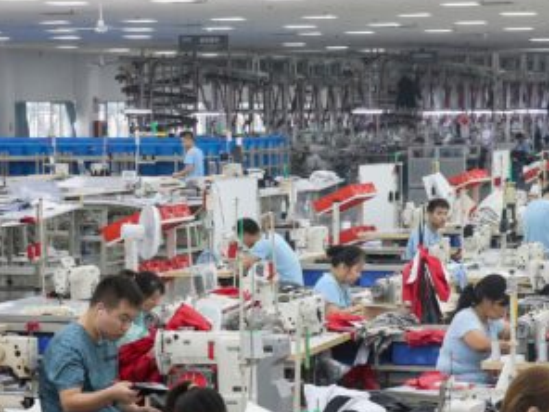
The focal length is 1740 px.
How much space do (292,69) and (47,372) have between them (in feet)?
98.7

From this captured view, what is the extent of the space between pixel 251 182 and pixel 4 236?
3.38m

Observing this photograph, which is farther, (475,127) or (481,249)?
(475,127)

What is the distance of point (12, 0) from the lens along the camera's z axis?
21.9 m

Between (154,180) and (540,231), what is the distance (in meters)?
6.93

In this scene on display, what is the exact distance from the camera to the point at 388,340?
968 centimetres

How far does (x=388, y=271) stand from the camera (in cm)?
1392

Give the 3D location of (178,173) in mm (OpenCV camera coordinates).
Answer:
(-1136, -386, 20679)

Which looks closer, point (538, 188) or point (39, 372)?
point (39, 372)

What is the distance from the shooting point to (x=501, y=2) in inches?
905

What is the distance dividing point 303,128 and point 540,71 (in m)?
7.11

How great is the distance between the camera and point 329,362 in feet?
30.1

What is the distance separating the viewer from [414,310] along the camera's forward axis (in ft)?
33.7

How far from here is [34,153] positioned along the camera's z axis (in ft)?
78.5

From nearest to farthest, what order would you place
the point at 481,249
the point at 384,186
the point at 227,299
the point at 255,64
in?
the point at 227,299
the point at 481,249
the point at 384,186
the point at 255,64

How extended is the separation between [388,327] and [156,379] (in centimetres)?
264

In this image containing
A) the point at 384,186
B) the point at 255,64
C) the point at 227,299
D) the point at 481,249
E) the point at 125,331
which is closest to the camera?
the point at 125,331

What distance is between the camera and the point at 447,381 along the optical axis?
737cm

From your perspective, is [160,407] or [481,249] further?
[481,249]

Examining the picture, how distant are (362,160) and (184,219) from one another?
622 inches

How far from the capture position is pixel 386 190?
17.5 m

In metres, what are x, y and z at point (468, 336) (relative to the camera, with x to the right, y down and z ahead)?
(0.94, 0.63, 8.40)

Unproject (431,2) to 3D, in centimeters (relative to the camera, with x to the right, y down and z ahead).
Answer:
(207, -268, 2294)
